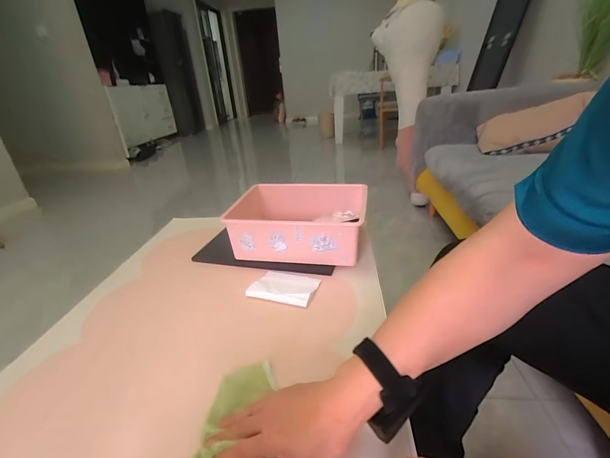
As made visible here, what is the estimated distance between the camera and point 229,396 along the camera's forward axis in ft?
1.31

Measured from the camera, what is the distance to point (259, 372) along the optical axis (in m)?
0.44

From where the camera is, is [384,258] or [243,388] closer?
[243,388]

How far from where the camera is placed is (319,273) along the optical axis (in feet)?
2.15

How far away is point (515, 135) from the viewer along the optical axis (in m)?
1.22

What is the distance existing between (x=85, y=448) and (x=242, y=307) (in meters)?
0.28

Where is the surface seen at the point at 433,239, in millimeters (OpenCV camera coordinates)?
(621, 53, 1499)

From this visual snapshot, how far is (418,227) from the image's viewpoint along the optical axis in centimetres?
158.6

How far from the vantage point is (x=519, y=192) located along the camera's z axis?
270 millimetres

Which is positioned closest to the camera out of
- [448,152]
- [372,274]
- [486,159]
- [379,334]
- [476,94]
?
[379,334]

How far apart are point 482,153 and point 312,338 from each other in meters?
1.13

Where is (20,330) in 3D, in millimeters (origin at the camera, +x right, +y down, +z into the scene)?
(-1067, 379, 1160)

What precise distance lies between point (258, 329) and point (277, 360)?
7.5 centimetres

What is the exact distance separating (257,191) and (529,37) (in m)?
2.12

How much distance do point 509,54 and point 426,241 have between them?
4.775 feet

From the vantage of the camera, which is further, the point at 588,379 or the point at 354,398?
the point at 588,379

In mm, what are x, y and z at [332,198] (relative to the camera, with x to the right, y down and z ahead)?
(71, -80, 818)

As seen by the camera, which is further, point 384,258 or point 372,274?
point 384,258

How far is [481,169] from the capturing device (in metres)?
1.08

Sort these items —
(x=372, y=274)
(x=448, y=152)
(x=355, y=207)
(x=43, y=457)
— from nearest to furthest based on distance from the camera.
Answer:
(x=43, y=457) → (x=372, y=274) → (x=355, y=207) → (x=448, y=152)

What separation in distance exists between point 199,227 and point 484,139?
1.17 meters

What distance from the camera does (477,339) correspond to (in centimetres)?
29.5

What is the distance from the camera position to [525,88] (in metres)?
1.43
